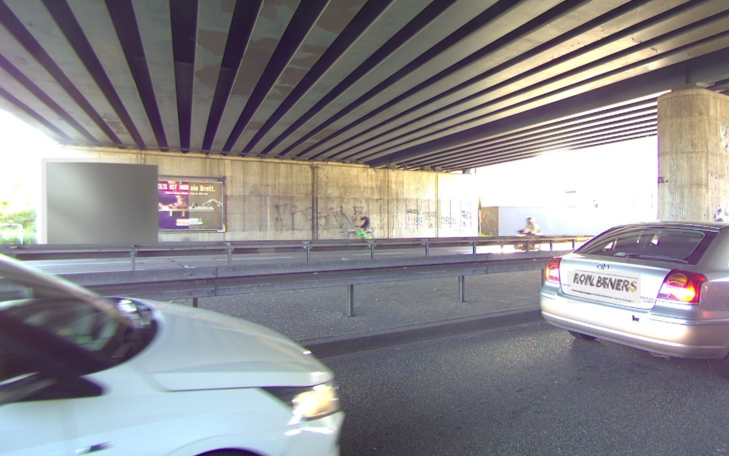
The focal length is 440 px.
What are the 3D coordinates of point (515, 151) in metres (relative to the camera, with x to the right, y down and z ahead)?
(9.50, -4.62, 27.92)

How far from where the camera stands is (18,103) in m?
16.3

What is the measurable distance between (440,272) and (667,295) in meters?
2.88

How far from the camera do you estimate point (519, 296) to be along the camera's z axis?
23.5 ft

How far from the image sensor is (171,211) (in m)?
23.5

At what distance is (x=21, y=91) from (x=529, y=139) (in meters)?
20.9

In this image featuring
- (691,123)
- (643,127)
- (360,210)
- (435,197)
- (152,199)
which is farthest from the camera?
(435,197)

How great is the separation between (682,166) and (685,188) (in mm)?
591

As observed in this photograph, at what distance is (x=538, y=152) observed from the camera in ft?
90.4

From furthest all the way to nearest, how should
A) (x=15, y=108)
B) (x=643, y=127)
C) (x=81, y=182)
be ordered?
1. (x=81, y=182)
2. (x=643, y=127)
3. (x=15, y=108)

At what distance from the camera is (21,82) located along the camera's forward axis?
45.0ft

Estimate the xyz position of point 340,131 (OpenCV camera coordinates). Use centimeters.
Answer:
(-106, -419, 1995)

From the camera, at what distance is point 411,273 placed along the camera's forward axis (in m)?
6.06

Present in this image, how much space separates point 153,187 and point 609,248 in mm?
22930

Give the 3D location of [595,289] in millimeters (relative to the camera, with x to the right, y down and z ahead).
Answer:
(2298, 582, 4431)

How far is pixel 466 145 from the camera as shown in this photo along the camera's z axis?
80.5 feet

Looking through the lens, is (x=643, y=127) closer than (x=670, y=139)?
No

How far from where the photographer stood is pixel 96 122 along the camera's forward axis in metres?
18.4

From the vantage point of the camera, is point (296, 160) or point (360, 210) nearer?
point (296, 160)

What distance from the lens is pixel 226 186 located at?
81.8ft

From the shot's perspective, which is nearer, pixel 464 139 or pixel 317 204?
pixel 464 139

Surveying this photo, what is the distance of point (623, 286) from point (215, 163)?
23325 mm

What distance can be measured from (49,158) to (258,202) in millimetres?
10086
